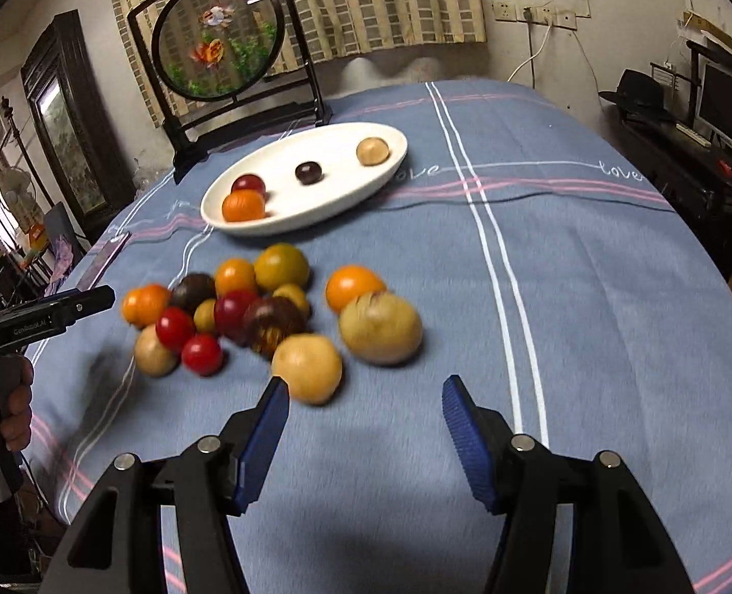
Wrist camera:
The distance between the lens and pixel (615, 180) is 23.9 centimetres.
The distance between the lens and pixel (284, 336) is 18.6 centimetres.
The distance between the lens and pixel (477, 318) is 18.4 centimetres.
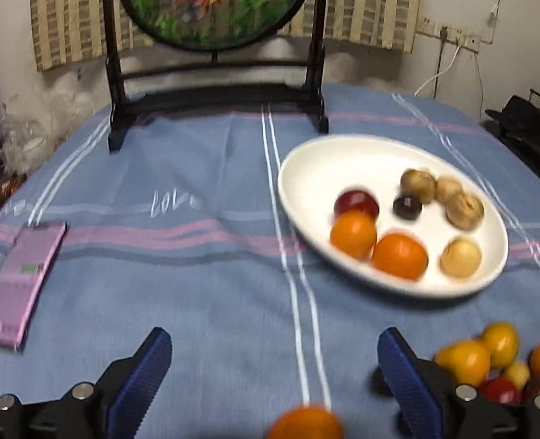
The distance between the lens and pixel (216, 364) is 18.1 centimetres.
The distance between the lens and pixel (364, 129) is 47.5 centimetres.
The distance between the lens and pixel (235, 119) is 49.2 centimetres.
